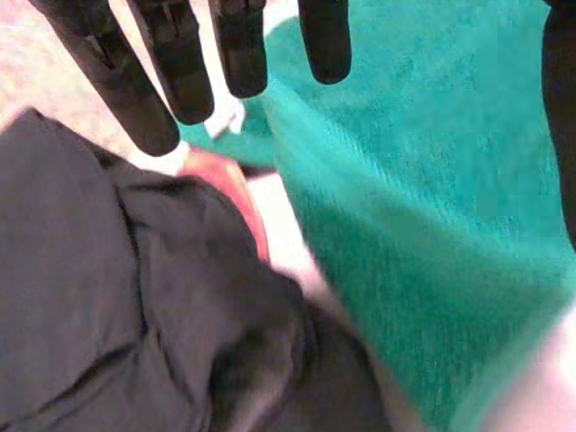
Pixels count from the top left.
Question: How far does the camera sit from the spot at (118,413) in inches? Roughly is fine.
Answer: About 7 inches from the camera.

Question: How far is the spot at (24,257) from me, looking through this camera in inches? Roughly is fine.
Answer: Depth: 10 inches.

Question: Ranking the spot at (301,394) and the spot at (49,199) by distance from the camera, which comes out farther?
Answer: The spot at (49,199) lies farther out.

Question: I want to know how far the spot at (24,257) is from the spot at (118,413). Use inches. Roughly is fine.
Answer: Close to 4 inches.

